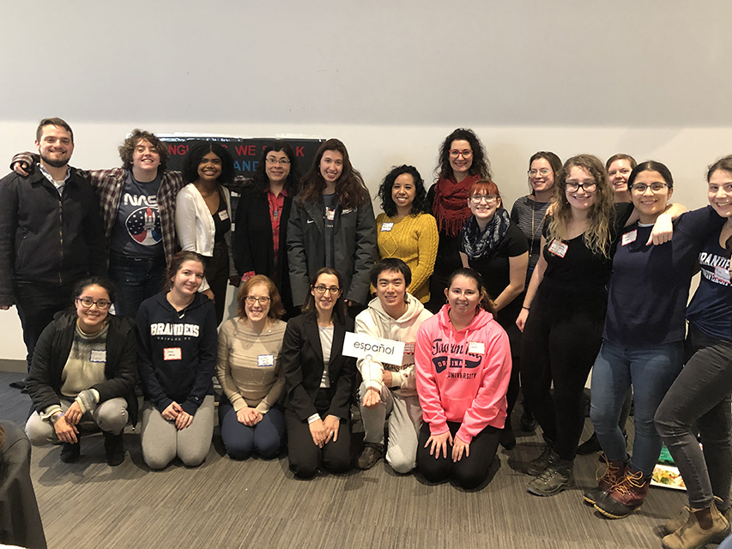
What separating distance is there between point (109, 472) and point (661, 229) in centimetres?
295

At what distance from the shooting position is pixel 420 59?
3.77 metres

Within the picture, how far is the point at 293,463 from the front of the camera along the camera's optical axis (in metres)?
2.79

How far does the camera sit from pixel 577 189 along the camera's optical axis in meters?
2.37

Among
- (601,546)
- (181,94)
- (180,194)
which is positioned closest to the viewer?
(601,546)

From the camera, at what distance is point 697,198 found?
11.9ft

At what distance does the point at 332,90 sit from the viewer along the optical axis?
12.8ft

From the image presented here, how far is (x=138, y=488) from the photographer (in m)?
2.69

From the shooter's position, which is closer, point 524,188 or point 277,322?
point 277,322

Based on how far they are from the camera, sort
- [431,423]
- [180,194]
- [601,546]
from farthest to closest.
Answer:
[180,194] > [431,423] > [601,546]

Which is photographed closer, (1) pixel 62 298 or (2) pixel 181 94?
(1) pixel 62 298

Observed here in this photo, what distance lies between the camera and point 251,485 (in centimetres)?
273

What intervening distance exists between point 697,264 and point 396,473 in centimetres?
178

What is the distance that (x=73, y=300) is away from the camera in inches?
128

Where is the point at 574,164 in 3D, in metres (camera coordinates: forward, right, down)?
(2.38, 0.94, -0.50)

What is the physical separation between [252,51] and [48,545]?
10.9ft

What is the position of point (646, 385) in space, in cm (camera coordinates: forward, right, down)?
(229, 123, 49)

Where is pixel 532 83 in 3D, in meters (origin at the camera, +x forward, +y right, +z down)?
(3.69, 1.17, -1.34)

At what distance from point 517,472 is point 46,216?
304cm

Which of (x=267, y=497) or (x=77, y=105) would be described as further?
(x=77, y=105)

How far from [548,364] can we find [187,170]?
2.45 metres

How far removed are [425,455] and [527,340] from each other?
0.80m

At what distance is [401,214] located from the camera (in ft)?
11.1
